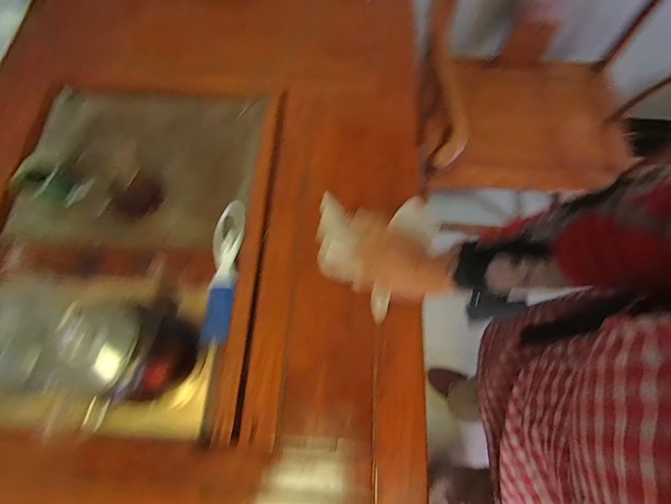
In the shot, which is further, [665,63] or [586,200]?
[665,63]

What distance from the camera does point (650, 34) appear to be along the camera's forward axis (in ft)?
3.84

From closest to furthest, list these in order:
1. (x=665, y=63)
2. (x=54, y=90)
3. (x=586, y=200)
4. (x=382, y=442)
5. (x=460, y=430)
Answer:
1. (x=586, y=200)
2. (x=382, y=442)
3. (x=54, y=90)
4. (x=460, y=430)
5. (x=665, y=63)

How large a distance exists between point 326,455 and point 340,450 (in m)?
0.02

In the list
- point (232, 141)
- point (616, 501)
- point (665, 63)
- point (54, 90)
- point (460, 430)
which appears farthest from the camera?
point (665, 63)

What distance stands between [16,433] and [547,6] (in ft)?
5.27

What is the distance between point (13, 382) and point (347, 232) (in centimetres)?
46.1

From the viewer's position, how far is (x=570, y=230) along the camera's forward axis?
1.059 ft

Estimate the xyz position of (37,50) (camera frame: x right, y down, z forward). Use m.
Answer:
(-0.626, -0.423, 0.767)

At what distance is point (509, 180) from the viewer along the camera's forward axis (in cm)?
96.6

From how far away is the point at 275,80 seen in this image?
2.245 ft

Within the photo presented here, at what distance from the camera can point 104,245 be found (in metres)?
0.59

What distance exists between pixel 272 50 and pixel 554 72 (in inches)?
33.23

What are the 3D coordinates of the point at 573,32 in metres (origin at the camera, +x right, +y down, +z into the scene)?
(0.775, -0.716, 1.192)

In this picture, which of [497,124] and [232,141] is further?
[497,124]

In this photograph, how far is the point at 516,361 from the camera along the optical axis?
0.59 m

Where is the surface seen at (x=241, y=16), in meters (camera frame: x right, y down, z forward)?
(-0.189, -0.475, 0.736)

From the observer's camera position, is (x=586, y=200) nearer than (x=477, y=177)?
Yes

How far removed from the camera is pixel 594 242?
1.023 ft

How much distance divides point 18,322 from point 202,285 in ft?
0.74

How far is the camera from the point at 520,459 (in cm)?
50.2

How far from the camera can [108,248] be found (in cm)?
59.2

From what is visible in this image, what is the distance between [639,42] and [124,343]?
1.68 meters
